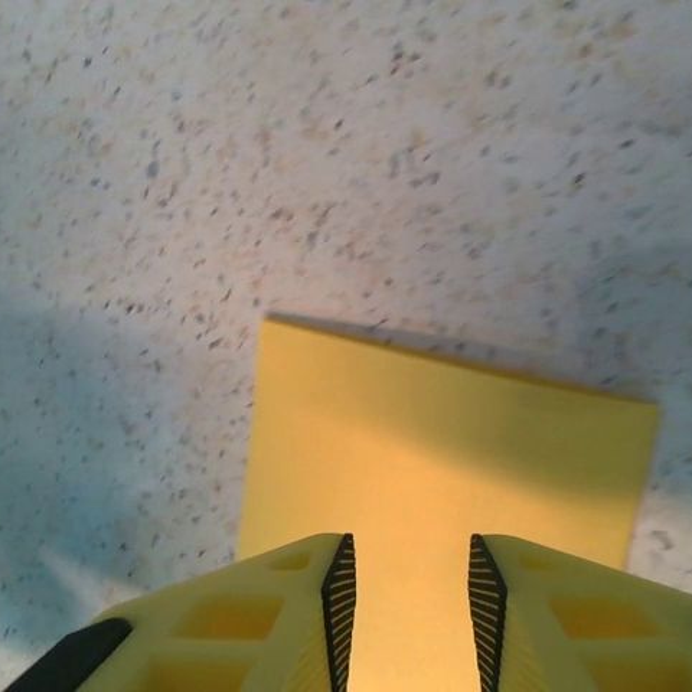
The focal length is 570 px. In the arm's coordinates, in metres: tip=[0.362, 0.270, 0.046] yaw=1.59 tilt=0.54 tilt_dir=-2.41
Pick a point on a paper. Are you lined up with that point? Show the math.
Paper: at (446, 449)
Spot straight below the gripper: (472, 494)
Error right in the picture ≈ -0.006 m
Error up in the picture ≈ 0.010 m
Picture right, in the arm's axes = (cos(yaw), sin(yaw)) = (cos(1.59), sin(1.59)) = (-0.019, 1.000)
Picture up, in the arm's axes = (-sin(yaw), cos(yaw)) = (-1.000, -0.019)
Move = error right × picture right + error up × picture up = -0.006 × (-0.019, 1.000) + 0.010 × (-1.000, -0.019) = (-0.010, -0.006) m
Target = tip + move = (0.362, 0.270) + (-0.010, -0.006) = (0.352, 0.264) m
Length of the move = √((-0.010)² + (-0.006)²) = 0.012 m
Lined up (within 0.02 m)? 0.012 < 0.02, so yes
